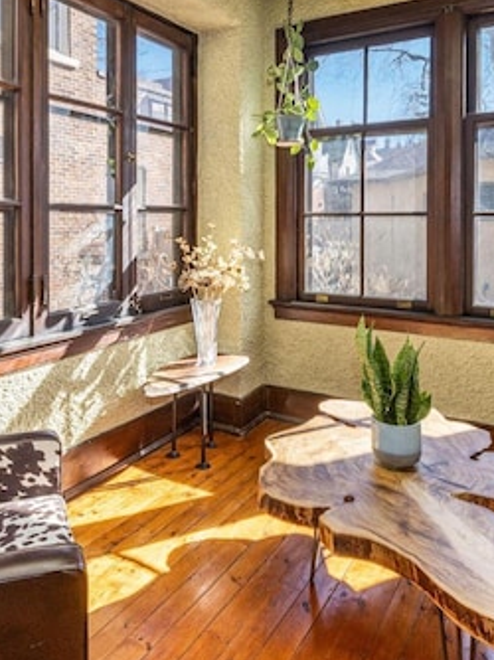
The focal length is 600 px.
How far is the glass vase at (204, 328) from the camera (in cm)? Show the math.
Endpoints: (206, 298), (202, 367)
Real span ~ 36.5 cm
Span in the image = sqrt((206 - 202)**2 + (367 - 298)**2) = 69 px
Distance from the camera = focal length * real span / span in the image = 600 * 36.5 / 69 = 317.4 cm
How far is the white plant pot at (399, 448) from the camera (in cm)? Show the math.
Endpoints: (371, 445), (422, 445)
Real span ~ 15.9 cm
Span in the image = 422 - 371 = 51 px
Distance from the camera = focal length * real span / span in the image = 600 * 15.9 / 51 = 187.1 cm
